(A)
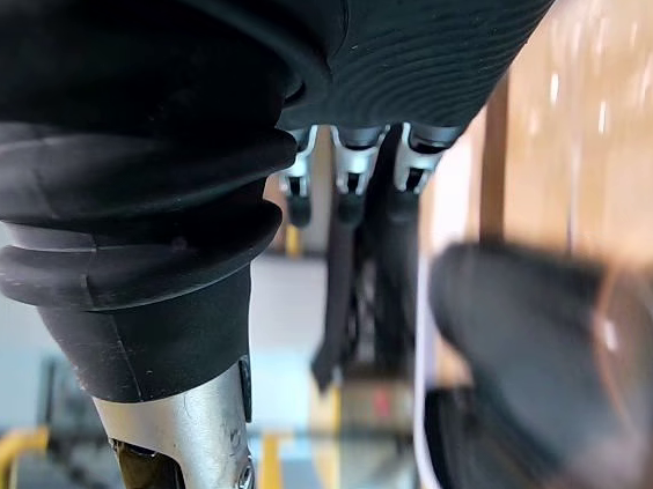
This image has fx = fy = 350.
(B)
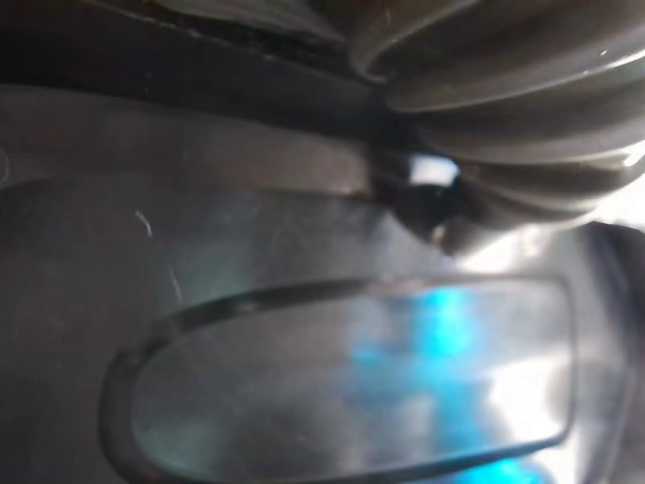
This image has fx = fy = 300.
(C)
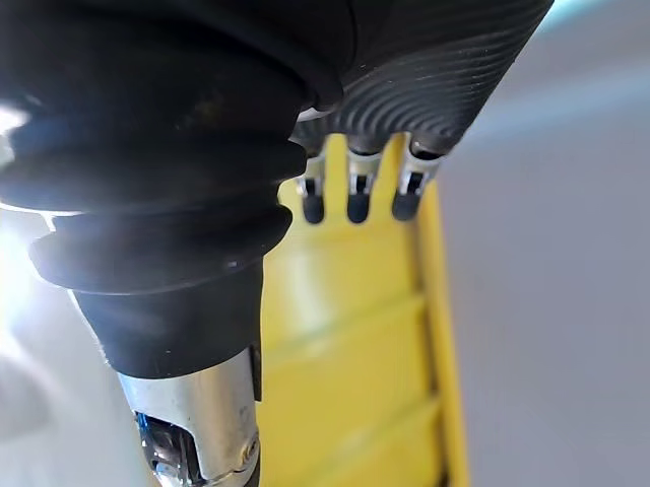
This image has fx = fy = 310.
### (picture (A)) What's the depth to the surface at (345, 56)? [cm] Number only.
6.9

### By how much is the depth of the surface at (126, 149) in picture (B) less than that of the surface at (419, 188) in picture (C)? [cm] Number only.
9.2

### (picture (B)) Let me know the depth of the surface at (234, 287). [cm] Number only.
8.1

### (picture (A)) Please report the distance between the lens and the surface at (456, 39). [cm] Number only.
6.9

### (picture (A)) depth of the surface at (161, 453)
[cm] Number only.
6.7

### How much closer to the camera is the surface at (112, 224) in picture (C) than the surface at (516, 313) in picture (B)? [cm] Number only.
6.8

